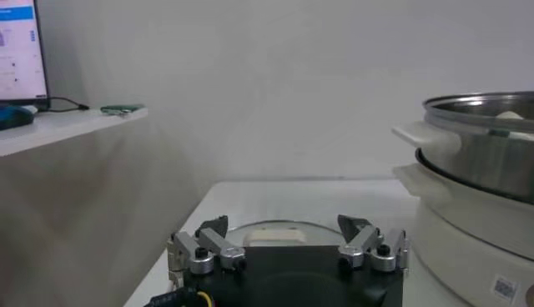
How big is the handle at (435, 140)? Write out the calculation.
True size ≈ 7.9 cm
Edges: (396, 126), (459, 149)
Apparent size = sqrt((459 - 396)^2 + (149 - 126)^2) = 67 px
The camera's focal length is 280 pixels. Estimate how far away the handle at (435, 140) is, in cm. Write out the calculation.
Distance = focal length * true size / apparent size = 280 * 7.9 / 67 = 33.0 cm
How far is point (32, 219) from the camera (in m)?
0.821
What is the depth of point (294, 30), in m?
0.611
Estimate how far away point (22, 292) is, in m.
0.908
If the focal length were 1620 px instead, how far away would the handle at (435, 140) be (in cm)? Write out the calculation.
Distance = focal length * true size / apparent size = 1620 * 7.9 / 67 = 191.0 cm
